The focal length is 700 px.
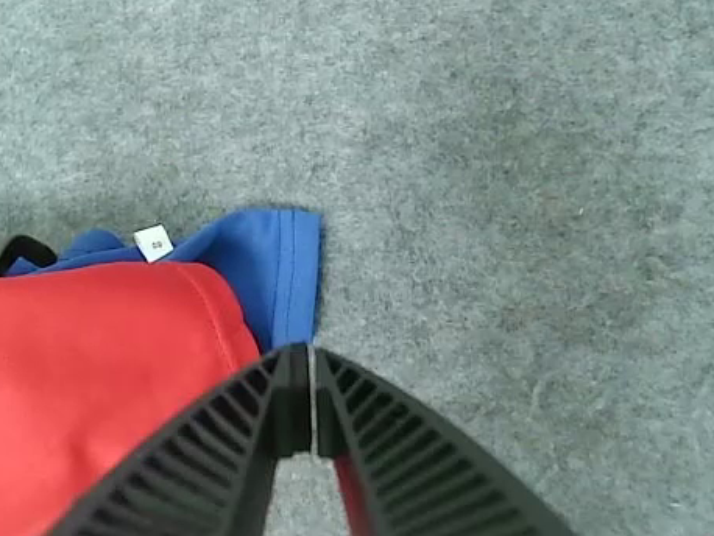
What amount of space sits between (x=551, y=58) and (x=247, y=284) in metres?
0.178

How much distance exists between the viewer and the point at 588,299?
313 millimetres

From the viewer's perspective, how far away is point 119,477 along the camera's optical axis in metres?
0.094

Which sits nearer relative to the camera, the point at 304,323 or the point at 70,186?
the point at 304,323

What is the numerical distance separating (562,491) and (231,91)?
23.7 cm

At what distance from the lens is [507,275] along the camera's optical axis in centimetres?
31.7

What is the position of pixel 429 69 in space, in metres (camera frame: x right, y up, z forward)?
(0.035, 0.096, 0.336)

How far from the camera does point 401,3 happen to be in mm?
343

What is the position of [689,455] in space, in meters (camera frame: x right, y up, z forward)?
(0.139, -0.078, 0.299)

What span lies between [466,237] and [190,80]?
0.512 feet

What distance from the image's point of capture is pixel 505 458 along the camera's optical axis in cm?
30.5

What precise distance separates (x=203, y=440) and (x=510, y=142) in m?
0.256

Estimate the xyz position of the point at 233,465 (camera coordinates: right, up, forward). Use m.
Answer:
(-0.018, -0.028, 0.100)

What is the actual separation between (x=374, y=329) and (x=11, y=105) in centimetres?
21.4

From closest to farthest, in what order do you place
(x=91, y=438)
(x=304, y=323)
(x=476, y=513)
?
(x=476, y=513) → (x=91, y=438) → (x=304, y=323)

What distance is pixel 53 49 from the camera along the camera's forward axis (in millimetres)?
353

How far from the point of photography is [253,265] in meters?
0.314

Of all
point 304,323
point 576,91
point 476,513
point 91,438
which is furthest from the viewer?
point 576,91

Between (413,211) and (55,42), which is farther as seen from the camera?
(55,42)

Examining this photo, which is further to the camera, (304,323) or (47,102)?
(47,102)

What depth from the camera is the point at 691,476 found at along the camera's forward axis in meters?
0.298

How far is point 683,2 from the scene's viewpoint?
0.332 meters

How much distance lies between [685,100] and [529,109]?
0.230 ft
